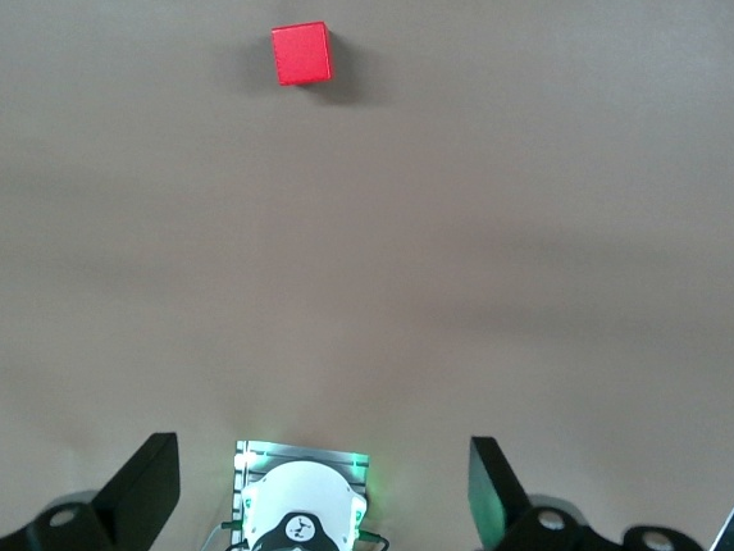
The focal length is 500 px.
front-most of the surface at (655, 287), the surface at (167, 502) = the surface at (167, 502)
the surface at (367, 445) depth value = 28.1 inches
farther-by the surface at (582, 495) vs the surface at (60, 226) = 5.9 inches
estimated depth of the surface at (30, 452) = 28.4 inches
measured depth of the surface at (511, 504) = 4.5 inches
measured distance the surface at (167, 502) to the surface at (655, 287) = 25.3 inches
